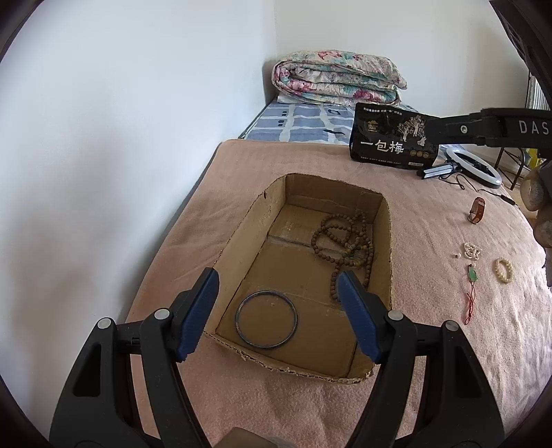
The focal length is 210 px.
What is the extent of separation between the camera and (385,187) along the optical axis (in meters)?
0.402

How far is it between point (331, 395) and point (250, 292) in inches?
6.10

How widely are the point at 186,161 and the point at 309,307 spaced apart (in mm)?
355

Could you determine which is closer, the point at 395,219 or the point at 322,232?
the point at 322,232

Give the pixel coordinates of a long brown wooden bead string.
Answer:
(348, 248)

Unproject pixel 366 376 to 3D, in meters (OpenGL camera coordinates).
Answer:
(0.069, -0.124, -0.120)

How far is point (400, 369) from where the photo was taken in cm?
4.5

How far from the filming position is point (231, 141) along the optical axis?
55.1 cm

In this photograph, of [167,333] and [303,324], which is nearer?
[167,333]

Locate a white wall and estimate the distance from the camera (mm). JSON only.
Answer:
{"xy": [121, 138], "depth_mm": 219}

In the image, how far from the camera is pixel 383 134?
1.408 ft

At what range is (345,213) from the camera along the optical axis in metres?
0.328

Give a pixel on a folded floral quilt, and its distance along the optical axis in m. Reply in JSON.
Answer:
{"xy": [335, 79], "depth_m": 0.909}

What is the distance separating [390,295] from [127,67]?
42.6cm

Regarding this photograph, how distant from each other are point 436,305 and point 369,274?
11.4 cm

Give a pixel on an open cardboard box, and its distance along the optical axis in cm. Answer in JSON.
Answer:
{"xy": [242, 234], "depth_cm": 25.2}

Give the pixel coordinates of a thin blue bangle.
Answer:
(266, 319)

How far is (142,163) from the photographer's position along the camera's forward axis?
0.272 meters

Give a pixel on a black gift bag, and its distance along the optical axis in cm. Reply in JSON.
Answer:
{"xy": [393, 143], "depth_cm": 43.1}

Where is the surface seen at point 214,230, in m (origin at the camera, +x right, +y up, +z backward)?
(-0.100, -0.020, -0.332)

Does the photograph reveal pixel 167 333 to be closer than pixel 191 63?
Yes

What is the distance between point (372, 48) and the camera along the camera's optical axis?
1.044 metres

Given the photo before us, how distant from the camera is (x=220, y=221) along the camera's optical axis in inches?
13.61
